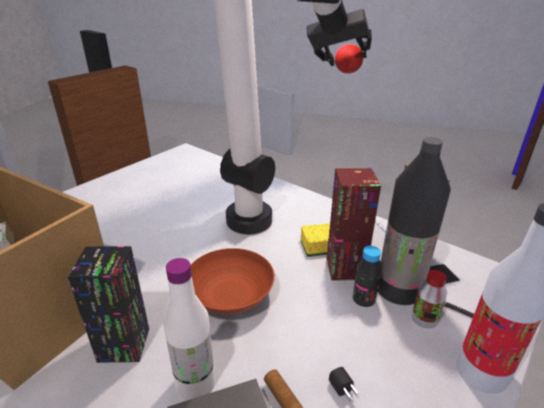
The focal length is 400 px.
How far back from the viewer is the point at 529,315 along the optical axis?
518 millimetres

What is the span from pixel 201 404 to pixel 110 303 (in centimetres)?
18.9

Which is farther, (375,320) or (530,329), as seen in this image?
(375,320)

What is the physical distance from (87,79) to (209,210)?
3.789ft

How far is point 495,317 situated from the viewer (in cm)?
54.3

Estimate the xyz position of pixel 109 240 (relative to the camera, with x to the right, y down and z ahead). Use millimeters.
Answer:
(-370, 84, 919)

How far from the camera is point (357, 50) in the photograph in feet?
3.726

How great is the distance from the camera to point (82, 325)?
684 millimetres

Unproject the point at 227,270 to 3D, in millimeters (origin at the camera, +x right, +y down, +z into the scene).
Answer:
(-90, 135, 817)

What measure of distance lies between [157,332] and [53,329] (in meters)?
0.161

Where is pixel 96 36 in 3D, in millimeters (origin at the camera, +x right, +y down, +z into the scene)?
(-1062, -1016, 2449)

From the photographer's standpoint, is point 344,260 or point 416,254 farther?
point 344,260

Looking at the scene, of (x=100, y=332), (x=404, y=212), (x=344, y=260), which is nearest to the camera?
(x=100, y=332)

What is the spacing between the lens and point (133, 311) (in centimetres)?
61.4

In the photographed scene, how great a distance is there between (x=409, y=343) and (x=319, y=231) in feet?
0.979

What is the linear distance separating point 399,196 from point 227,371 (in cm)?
39.3

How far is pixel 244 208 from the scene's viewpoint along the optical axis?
93.2 centimetres

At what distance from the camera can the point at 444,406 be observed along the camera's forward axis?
586mm

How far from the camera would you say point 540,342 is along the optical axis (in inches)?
66.27

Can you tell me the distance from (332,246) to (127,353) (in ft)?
1.340

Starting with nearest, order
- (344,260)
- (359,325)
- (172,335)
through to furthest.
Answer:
(172,335)
(359,325)
(344,260)

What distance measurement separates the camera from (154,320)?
721 millimetres

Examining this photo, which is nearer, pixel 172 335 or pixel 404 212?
pixel 172 335
